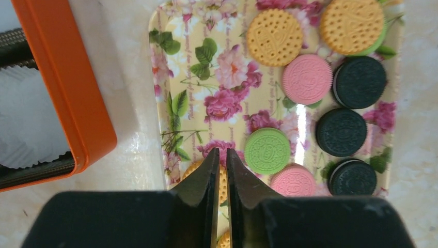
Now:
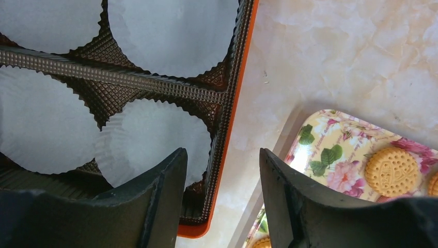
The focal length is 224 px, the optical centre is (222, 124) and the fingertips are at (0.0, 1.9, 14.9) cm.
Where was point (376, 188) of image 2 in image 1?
[264, 61]
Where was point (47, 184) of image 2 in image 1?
out of view
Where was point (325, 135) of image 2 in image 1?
[188, 34]
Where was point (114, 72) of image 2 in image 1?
out of view
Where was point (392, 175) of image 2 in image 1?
[273, 40]
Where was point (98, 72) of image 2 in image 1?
out of view
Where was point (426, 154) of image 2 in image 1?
[301, 2]
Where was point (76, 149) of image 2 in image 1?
out of view
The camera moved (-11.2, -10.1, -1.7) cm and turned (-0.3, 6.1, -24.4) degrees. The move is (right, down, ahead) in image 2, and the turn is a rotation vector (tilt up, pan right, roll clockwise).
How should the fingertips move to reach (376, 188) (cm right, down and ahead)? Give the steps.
In image 1: (264, 61)
Lens distortion: small
Corrected for the turn = (264, 61) rotated by (0.3, -6.1, 24.4) degrees = (262, 79)
Shift in x = 262 - 376 = -114 px
Pixels from centre = 262 - 222 = 40 px
Depth = (focal length * move right - pixels from centre * move ahead) / shift = (224 * (-11.2) - 40 * (-1.7)) / (-114) = (-2508.8 - (-68)) / (-114) = -2440.8 / (-114) = 21.4 cm
Right of the camera ≈ 14.9 cm
Down from the camera ≈ 6.3 cm
From the fingertips = (right, down, depth) - fingertips = (14.9, 6.3, 21.4) - (0.0, 1.9, 14.9) = (14.9, 4.4, 6.5) cm
Would the fingertips close on that exact spot? no
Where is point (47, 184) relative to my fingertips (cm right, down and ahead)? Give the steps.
In image 1: out of view, so can't triangulate
Depth ≈ 20.3 cm
Right of the camera ≈ -16.2 cm
Down from the camera ≈ 5.5 cm
From the fingertips = (right, down, depth) - fingertips = (-16.2, 5.5, 20.3) - (0.0, 1.9, 14.9) = (-16.2, 3.6, 5.4) cm
Would the fingertips close on that exact spot? no
